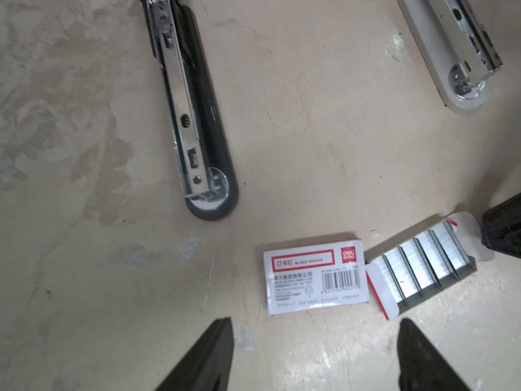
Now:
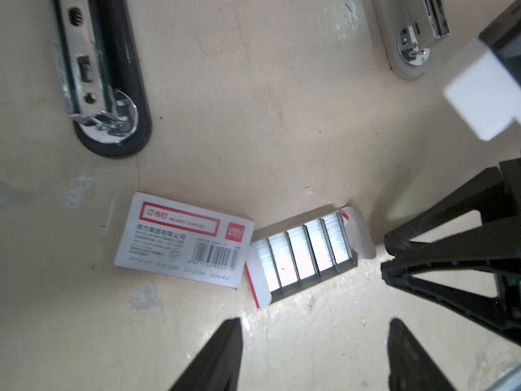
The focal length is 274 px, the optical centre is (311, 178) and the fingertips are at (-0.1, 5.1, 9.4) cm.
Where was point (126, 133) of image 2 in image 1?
[221, 199]
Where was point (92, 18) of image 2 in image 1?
[196, 118]
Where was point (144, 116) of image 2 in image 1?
[233, 184]
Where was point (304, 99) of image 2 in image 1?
[362, 149]
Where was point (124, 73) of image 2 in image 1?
[217, 154]
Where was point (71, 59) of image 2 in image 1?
[184, 152]
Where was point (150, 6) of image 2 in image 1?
[232, 96]
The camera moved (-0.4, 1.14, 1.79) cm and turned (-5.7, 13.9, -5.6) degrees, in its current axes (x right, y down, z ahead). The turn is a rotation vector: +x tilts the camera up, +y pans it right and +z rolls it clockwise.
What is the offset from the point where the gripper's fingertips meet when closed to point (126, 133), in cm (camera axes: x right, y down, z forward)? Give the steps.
Match in image 1: (221, 199)
Lens distortion: small, but non-square pixels can throw off triangulation
Depth by eye ~ 15.3 cm
Right of the camera ~ -10.3 cm
Down from the camera ~ -2.3 cm
Offset = (right, down, depth) - fingertips = (-10.3, -2.3, 15.3) - (-0.1, 5.1, 9.4) = (-10.2, -7.4, 5.9) cm
Between the fingers? no
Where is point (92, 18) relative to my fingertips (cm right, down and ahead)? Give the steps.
Match in image 1: (196, 118)
Lens distortion: small
With the camera's turn undone = (196, 118) rotated by (5.7, -13.9, 5.6) degrees = (111, 60)
Parallax in y = 60 - 18 = 42 px
Pixels from centre = 60 - 178 = -118 px
Depth = (focal length * move down - pixels from centre * move ahead) / parallax = (274 * 1.14 - (-118) * 1.79) / 42 = (312.36 - (-211.22)) / 42 = 523.58 / 42 = 12.5 cm
Right of the camera ~ -10.0 cm
Down from the camera ~ -6.9 cm
Offset = (right, down, depth) - fingertips = (-10.0, -6.9, 12.5) - (-0.1, 5.1, 9.4) = (-9.9, -12.0, 3.1) cm
Between the fingers? no
